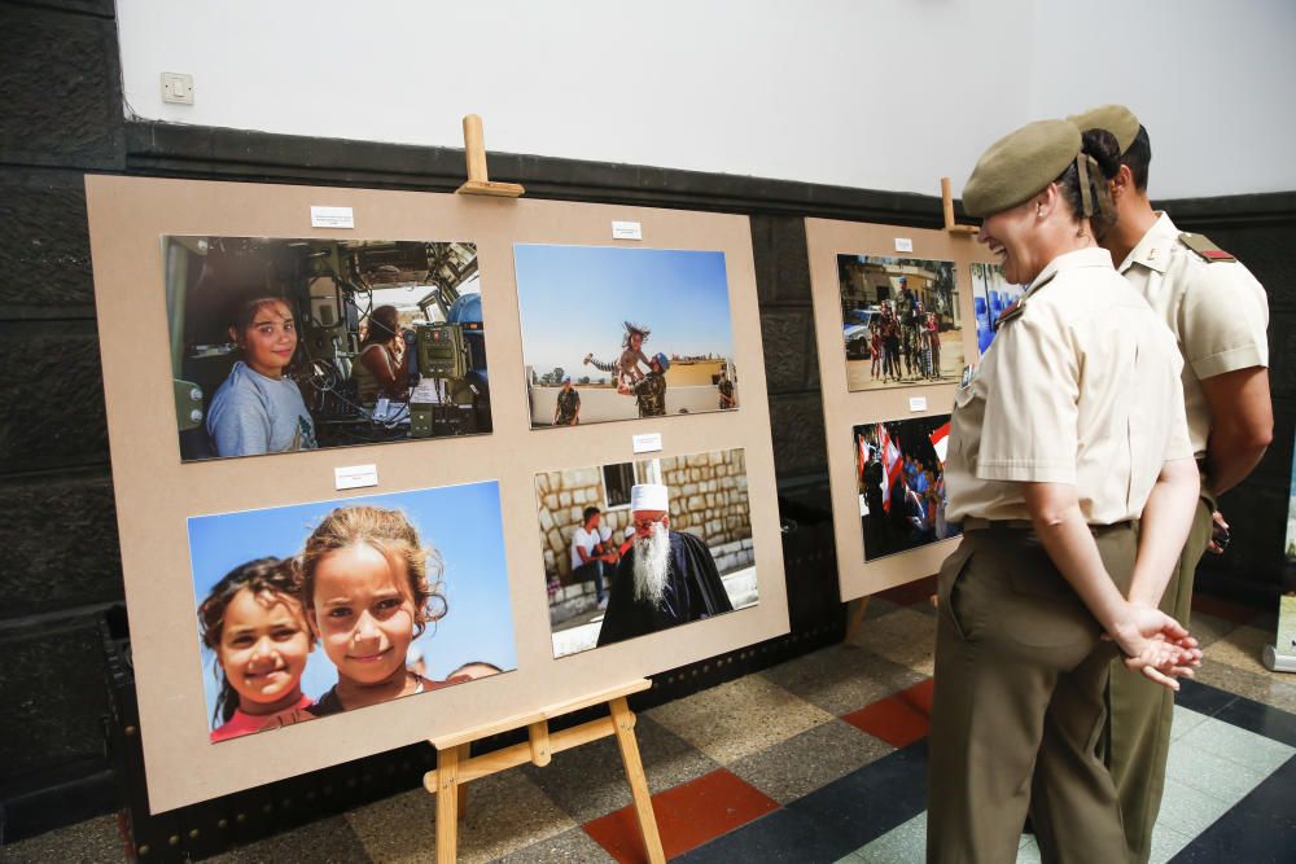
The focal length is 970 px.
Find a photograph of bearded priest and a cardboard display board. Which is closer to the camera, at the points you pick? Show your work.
Photograph of bearded priest: at (644, 547), depth: about 215.2 cm
Cardboard display board: at (386, 466), depth: about 187.4 cm
Compare the depths: 187.4 < 215.2
Answer: cardboard display board
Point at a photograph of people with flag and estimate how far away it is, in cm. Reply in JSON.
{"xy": [902, 483], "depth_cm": 266.9}
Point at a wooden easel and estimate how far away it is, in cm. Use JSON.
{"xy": [480, 165], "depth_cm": 197.1}
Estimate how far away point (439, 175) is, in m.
2.57
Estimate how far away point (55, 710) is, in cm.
229.2
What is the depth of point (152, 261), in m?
1.71
